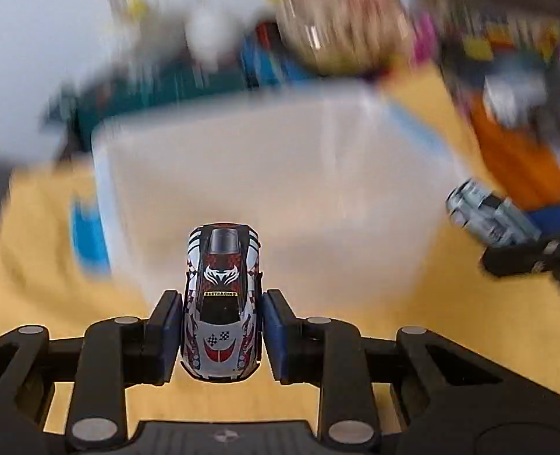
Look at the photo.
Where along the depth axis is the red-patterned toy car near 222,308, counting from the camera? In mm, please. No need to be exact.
127
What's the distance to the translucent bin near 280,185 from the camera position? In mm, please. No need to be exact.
431
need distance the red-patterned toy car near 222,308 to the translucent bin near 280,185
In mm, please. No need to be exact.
311
